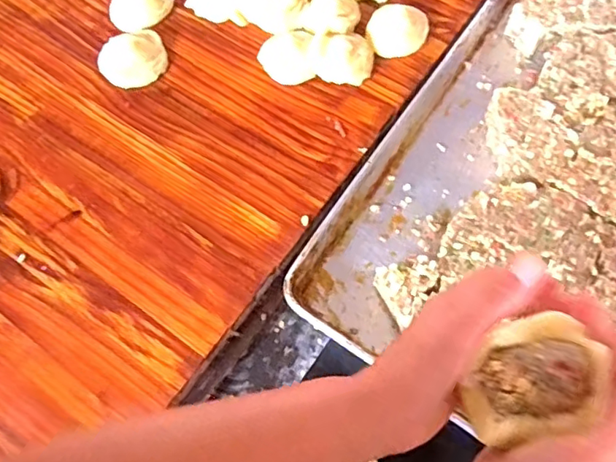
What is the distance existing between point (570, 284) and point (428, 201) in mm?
193

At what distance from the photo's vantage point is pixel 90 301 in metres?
0.63

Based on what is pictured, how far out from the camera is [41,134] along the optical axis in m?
0.73

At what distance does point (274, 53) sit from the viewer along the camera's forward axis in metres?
0.74

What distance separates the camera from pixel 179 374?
59.4cm

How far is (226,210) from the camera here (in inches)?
26.09

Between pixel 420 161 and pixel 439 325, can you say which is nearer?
pixel 439 325

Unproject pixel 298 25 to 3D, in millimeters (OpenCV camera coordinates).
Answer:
(-12, -285, 757)

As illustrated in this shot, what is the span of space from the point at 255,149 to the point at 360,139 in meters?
0.13

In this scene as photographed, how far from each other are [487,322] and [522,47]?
1.841ft

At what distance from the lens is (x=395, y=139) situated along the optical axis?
2.229ft

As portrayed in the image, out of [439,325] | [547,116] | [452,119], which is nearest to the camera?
[439,325]

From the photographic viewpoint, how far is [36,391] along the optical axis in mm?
605

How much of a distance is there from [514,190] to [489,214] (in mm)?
45

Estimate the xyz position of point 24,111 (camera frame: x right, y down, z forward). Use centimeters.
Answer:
(-37.9, -16.1, 74.6)

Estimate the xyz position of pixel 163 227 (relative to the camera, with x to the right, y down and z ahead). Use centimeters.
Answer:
(-17.0, -0.5, 65.8)

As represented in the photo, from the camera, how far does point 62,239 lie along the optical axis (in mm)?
668

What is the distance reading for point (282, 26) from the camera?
29.75 inches

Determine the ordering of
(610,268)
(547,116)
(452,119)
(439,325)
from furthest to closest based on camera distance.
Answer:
(452,119), (547,116), (610,268), (439,325)

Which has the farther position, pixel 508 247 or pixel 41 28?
pixel 41 28

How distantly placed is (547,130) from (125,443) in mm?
569

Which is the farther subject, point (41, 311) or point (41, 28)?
point (41, 28)

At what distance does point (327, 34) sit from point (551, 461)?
1.892 feet
